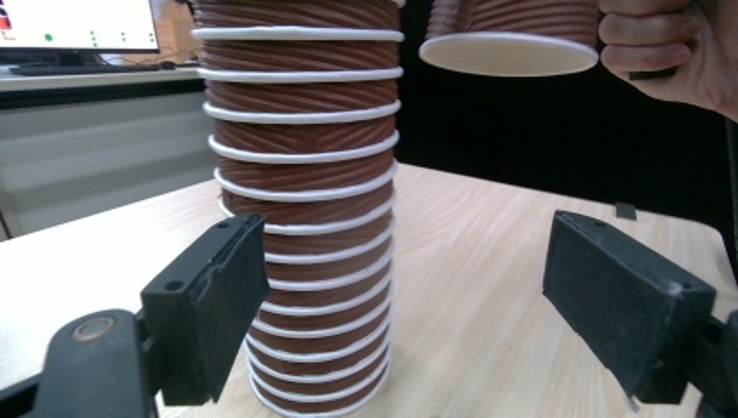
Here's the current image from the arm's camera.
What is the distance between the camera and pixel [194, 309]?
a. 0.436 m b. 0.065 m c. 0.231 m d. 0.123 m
b.
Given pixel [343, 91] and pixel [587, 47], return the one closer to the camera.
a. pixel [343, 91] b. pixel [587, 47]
a.
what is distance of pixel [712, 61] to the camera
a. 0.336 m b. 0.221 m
b.
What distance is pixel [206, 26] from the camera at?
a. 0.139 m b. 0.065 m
a.
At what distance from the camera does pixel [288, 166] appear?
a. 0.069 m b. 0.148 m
b.
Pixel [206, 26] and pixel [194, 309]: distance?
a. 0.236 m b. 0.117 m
b.
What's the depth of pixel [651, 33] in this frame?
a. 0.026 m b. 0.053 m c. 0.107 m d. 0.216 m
d.
